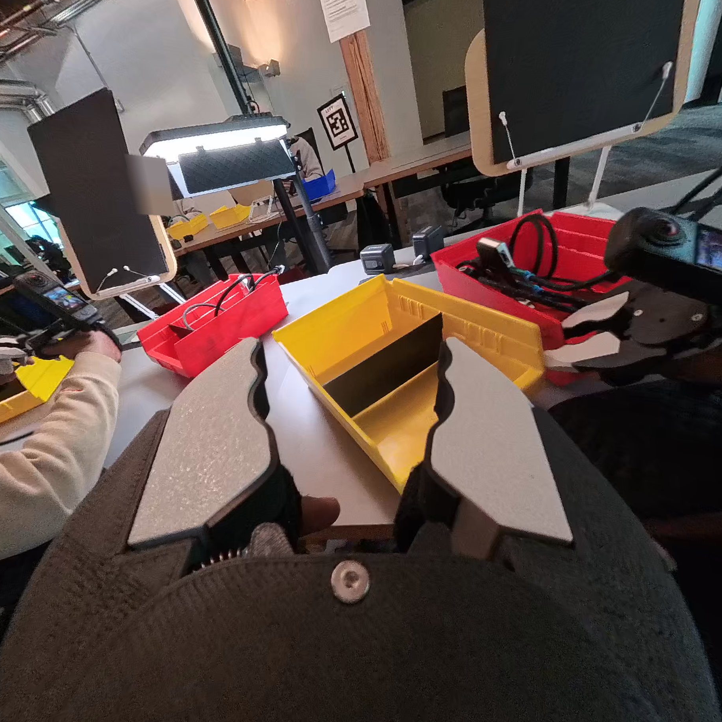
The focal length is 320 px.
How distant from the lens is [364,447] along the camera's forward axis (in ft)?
1.047

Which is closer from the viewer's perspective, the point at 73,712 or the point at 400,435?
the point at 73,712

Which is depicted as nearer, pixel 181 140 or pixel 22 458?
pixel 22 458

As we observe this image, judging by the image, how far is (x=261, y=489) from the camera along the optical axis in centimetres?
6.8

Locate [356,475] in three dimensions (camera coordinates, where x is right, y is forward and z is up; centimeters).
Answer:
(-0.6, 37.0, -13.4)

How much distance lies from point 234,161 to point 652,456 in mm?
788

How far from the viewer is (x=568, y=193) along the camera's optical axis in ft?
9.341

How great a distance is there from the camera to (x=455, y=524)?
0.226ft

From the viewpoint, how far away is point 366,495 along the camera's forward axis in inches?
13.58

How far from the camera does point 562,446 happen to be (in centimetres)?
7.8

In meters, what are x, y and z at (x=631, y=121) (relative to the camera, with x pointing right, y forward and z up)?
(0.475, 0.578, 0.420)

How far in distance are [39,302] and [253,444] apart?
2.157 ft

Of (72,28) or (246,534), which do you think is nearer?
(246,534)

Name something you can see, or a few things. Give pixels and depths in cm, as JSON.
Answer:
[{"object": "yellow bin", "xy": [496, 334], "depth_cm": 37.4}, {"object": "black divider", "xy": [385, 364], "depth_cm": 42.4}, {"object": "grey tabletop", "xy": [315, 446], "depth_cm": 42.3}]

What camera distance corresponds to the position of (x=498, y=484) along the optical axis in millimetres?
69

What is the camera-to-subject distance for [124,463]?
0.072 m

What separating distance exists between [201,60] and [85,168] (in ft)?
14.546

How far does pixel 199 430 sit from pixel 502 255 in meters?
0.414
